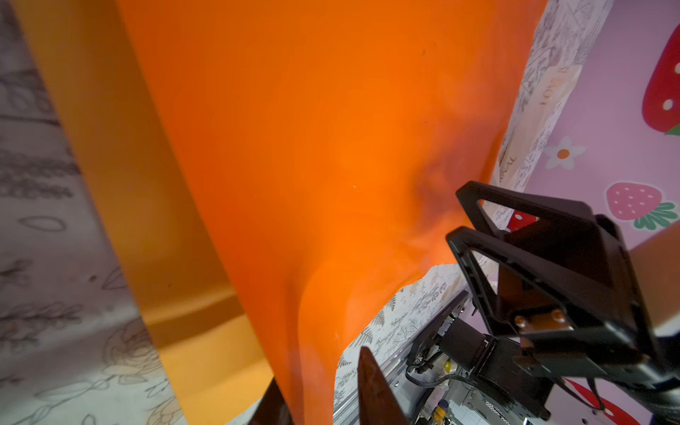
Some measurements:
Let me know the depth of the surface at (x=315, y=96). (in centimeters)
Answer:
7.9 centimeters
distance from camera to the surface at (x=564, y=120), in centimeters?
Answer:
47.8 centimeters
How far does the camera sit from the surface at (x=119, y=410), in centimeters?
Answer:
8.7 centimeters
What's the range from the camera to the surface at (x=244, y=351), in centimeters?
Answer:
11.6 centimeters
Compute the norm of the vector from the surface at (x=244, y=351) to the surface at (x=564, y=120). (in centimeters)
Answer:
67.6 centimeters
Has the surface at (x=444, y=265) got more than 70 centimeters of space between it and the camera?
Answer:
no
